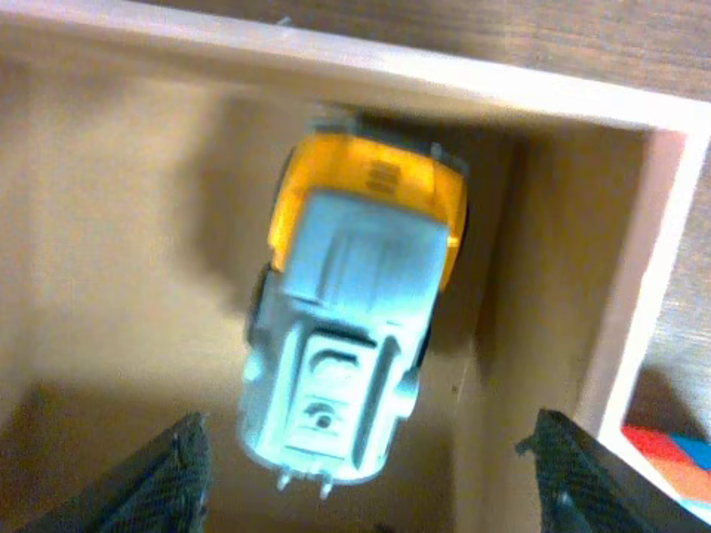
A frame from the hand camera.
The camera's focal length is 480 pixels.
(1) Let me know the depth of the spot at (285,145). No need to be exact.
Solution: Roughly 19 cm
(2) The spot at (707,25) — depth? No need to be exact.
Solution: Roughly 17 cm
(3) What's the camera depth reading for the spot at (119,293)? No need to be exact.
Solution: Roughly 20 cm
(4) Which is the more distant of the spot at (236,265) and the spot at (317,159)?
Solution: The spot at (236,265)
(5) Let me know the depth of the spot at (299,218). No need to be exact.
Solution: Roughly 13 cm
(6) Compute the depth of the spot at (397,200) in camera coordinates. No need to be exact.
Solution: Roughly 13 cm
